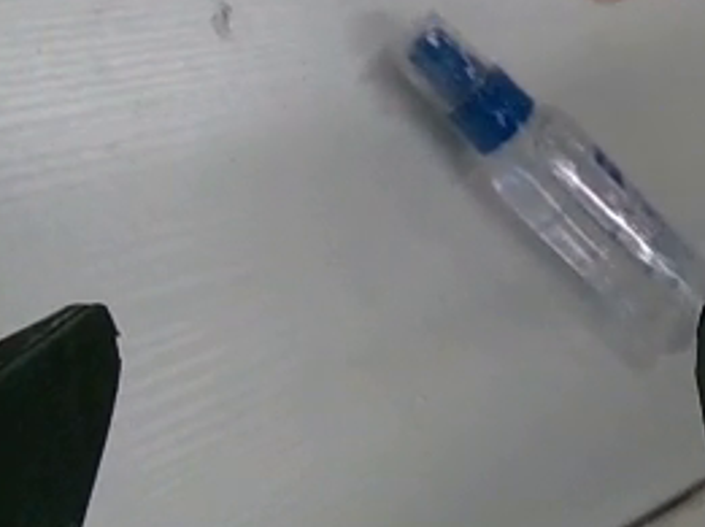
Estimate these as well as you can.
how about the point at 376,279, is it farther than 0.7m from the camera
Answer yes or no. no
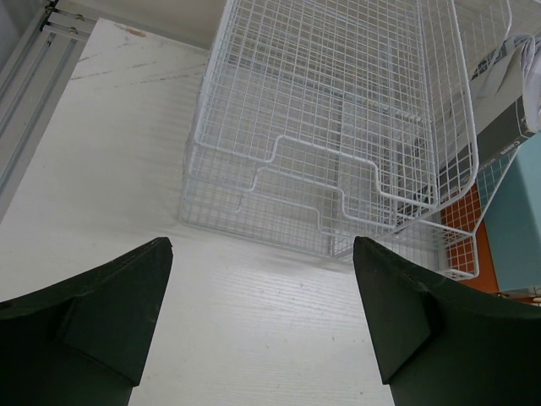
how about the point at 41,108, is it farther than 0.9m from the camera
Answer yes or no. no
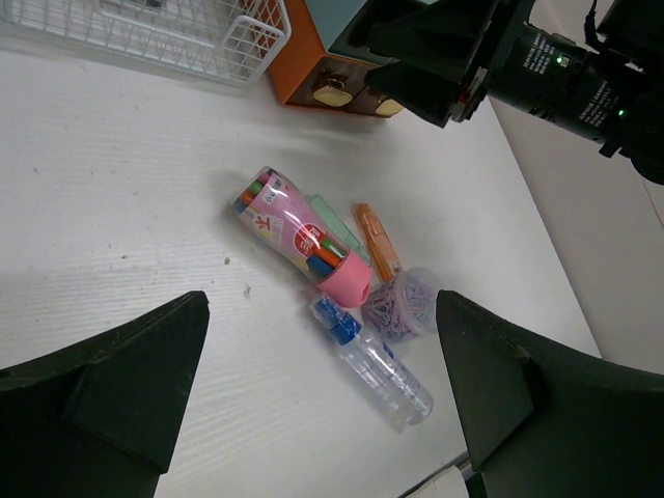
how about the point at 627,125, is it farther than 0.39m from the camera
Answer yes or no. no
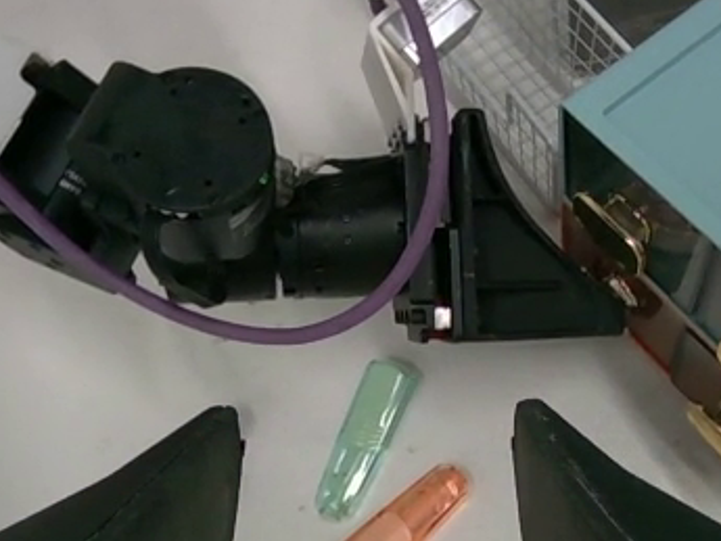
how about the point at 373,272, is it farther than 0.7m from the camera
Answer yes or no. no
